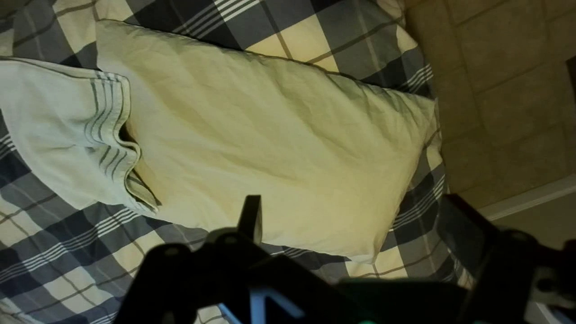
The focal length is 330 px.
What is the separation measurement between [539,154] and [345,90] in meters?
1.403

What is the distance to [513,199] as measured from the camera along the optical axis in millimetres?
1683

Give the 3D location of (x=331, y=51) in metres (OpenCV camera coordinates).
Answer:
(0.082, -0.224, 0.656)

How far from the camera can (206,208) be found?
2.436ft

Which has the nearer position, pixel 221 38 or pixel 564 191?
pixel 221 38

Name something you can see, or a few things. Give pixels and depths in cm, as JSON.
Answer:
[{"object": "bed", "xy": [76, 247], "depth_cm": 93.3}]

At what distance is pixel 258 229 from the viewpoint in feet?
0.454

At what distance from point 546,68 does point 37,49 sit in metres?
1.720

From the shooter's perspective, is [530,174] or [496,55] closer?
[496,55]

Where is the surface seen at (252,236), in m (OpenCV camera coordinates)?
(-0.014, 0.027, 0.126)

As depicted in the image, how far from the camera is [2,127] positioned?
29.34 inches

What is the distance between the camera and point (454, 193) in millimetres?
1684

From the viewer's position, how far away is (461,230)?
139 millimetres

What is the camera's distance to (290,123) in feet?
2.139

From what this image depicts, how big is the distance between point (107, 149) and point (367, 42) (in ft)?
1.910

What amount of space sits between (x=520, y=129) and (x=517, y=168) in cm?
20.9

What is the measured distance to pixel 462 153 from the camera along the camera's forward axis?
1.567 metres
